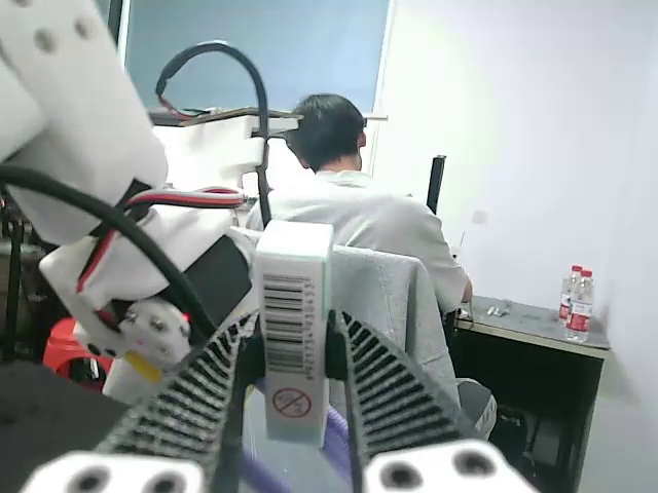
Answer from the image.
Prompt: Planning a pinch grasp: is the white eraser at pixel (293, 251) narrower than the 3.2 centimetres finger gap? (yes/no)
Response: Yes

